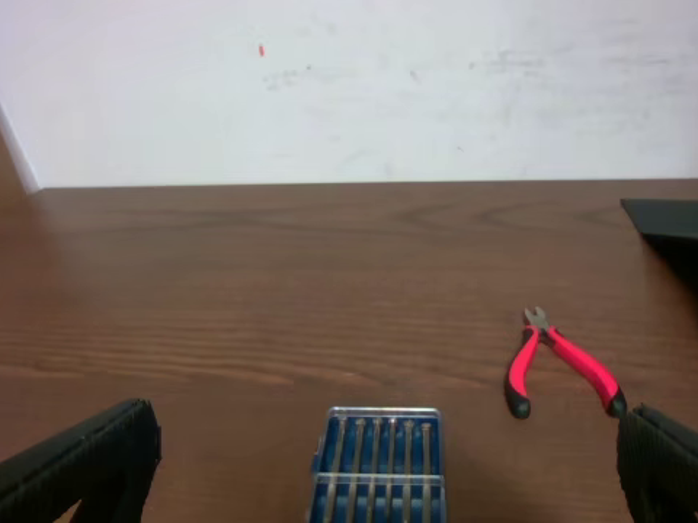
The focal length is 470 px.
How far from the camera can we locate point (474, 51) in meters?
0.519

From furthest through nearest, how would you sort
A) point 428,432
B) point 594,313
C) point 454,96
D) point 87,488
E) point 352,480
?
point 454,96
point 594,313
point 428,432
point 352,480
point 87,488

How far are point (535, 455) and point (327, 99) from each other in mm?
462

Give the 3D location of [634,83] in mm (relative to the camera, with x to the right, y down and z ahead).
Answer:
(323, -202, 503)

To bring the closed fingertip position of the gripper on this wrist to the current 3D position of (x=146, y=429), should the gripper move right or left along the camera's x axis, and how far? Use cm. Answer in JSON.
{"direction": "left", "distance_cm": 4.7}

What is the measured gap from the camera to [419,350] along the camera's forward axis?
34.8 cm

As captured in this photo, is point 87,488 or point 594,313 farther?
point 594,313

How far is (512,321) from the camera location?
363mm

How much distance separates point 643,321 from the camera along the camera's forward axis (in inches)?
13.61

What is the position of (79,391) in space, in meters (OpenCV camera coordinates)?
(-0.191, 0.093, 0.352)

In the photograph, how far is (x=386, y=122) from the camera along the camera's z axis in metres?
0.580

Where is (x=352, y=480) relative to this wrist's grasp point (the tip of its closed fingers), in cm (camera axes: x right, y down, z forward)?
(-0.5, 8.4, 16.0)

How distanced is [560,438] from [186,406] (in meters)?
0.242

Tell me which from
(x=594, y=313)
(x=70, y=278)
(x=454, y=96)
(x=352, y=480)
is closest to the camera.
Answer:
(x=352, y=480)

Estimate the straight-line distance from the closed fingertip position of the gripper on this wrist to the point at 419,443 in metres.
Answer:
0.195

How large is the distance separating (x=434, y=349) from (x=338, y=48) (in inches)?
14.80

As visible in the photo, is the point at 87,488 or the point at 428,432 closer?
the point at 87,488

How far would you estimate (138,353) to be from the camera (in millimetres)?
381

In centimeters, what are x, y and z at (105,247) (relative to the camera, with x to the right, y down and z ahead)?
(-26.6, -1.5, 54.1)

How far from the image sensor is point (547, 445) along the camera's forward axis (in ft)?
0.875

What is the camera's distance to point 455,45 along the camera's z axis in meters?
0.519

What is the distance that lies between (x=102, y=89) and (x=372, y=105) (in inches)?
13.64

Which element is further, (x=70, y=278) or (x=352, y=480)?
(x=70, y=278)

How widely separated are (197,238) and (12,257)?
19.9 centimetres

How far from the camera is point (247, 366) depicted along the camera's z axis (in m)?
0.354

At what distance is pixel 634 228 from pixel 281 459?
0.410 m

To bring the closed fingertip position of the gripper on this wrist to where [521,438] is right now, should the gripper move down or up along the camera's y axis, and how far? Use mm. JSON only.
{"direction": "down", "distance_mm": 72}
